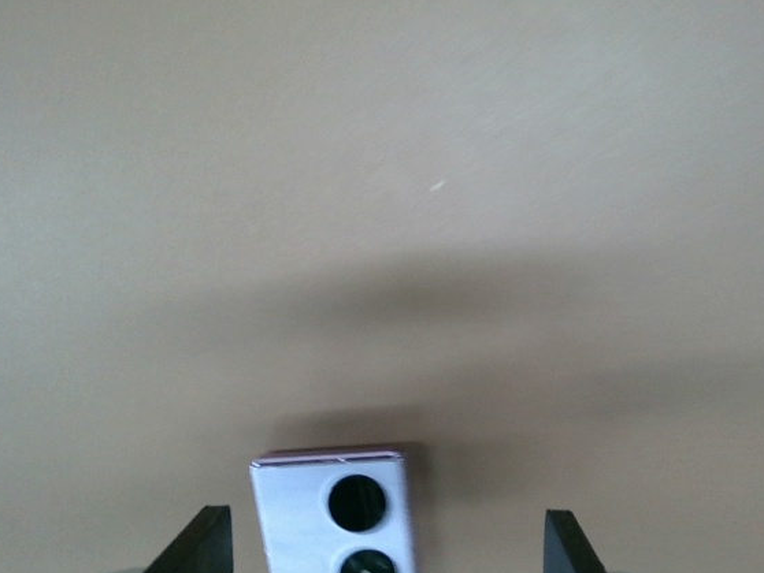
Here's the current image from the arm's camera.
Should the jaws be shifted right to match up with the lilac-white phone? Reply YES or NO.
NO

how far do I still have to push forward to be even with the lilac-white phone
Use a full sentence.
The lilac-white phone lies ahead of the gripper tips, along the gripper axis, by 0.093 m.

